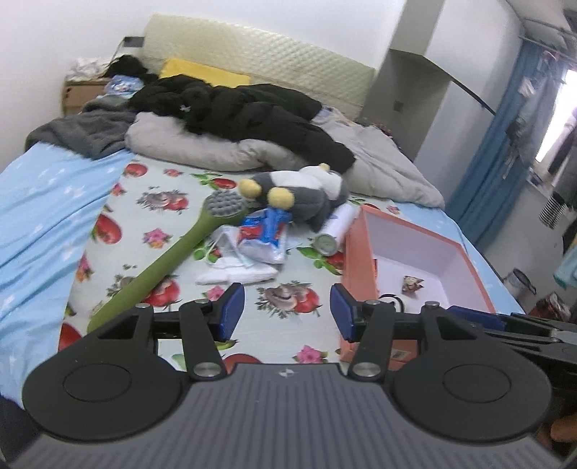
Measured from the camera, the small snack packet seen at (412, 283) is 573 mm away.
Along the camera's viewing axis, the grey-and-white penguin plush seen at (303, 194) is 591 mm out.
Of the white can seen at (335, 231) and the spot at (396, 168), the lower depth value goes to the white can seen at (335, 231).
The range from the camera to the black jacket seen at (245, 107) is 830 mm.
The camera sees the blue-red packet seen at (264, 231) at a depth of 506 mm.
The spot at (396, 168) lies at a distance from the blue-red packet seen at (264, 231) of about 911 mm.
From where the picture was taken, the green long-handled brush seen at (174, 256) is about 437 mm away.
